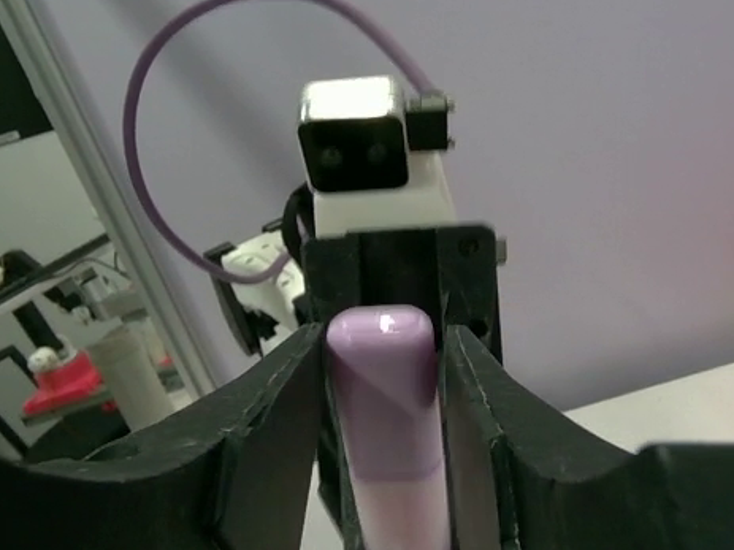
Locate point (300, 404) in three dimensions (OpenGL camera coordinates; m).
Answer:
(-0.013, -0.025, -0.121)

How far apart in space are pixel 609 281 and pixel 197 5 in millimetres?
564

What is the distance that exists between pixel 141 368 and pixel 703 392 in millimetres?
908

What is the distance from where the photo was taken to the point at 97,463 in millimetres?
69

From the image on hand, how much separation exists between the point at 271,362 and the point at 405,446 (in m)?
0.044

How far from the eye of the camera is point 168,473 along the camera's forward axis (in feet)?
0.208

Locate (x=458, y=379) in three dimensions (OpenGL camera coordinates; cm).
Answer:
(1.6, -1.8, -11.0)

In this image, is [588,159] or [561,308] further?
[561,308]

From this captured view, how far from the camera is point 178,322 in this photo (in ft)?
2.652

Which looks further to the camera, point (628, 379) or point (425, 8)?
point (628, 379)

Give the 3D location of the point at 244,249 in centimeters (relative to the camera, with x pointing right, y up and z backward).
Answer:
(-10.6, 2.2, -55.2)

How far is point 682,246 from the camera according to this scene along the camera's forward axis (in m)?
0.734

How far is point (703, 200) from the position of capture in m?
0.715

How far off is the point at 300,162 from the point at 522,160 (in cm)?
25.9

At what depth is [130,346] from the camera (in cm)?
113.2

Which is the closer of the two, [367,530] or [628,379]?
[367,530]

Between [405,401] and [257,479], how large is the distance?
0.053 metres

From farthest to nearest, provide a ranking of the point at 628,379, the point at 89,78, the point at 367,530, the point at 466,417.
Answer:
the point at 628,379 → the point at 89,78 → the point at 367,530 → the point at 466,417

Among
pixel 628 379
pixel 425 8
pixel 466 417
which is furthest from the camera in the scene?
pixel 628 379

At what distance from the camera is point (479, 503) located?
8.2cm

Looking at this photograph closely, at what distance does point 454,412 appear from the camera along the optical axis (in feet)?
0.402

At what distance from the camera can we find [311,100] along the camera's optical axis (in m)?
0.237

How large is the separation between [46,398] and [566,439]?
153.7 centimetres
